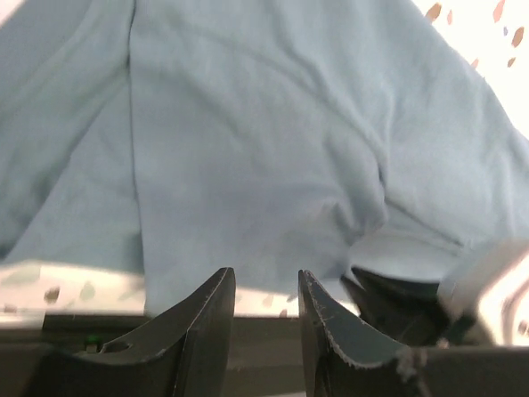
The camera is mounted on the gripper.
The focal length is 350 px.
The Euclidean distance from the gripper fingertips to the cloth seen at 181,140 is 12.4 cm.
